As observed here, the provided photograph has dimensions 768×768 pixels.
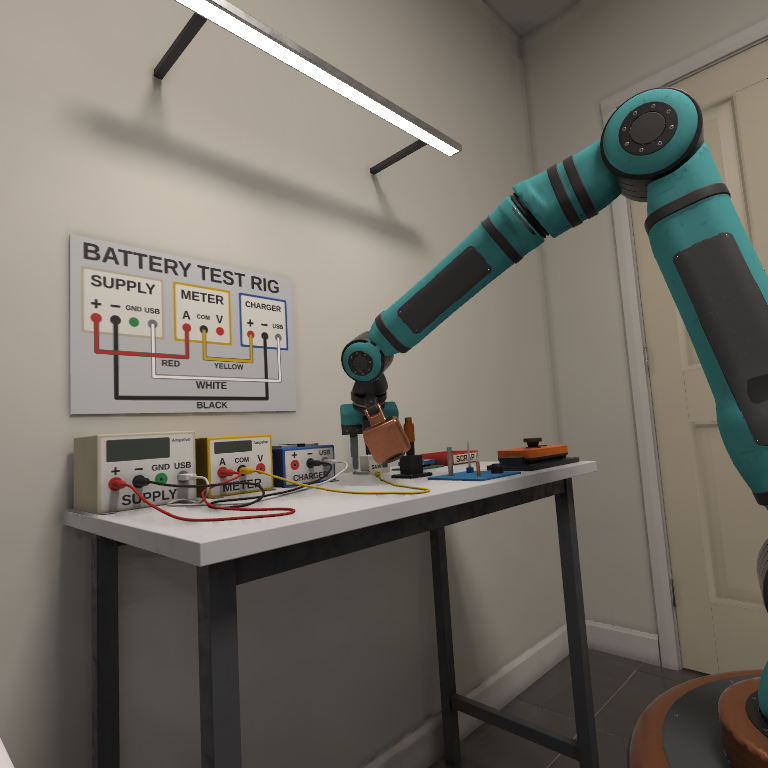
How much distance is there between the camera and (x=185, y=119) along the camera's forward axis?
3.329 feet

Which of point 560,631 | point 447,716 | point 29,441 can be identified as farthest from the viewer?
point 560,631

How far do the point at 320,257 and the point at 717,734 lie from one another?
1119mm

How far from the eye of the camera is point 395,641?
4.145ft

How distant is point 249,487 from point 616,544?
1511mm

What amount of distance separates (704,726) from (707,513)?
1184 mm

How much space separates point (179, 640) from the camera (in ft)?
2.936

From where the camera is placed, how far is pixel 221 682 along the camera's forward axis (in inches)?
19.91

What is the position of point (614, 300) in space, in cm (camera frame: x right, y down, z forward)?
(85.5, -31.0, 187.0)

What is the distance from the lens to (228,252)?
1050 millimetres

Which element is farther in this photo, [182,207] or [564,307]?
[564,307]

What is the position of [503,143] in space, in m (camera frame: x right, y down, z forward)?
(0.464, -0.934, 1.958)

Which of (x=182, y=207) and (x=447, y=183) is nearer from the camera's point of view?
(x=182, y=207)

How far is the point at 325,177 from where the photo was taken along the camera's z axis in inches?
49.98

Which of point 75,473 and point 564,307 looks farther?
point 564,307

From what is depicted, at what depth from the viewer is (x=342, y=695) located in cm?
113.1

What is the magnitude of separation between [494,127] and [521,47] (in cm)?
55.9

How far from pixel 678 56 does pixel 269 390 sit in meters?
1.828

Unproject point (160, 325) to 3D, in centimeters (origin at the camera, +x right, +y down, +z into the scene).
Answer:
(-41.2, -10.8, 92.8)

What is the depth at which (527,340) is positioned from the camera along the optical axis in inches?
75.57

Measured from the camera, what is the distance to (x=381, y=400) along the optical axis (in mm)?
956

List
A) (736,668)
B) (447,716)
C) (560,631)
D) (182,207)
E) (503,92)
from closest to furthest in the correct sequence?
1. (182,207)
2. (447,716)
3. (736,668)
4. (560,631)
5. (503,92)

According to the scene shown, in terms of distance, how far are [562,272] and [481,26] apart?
991mm
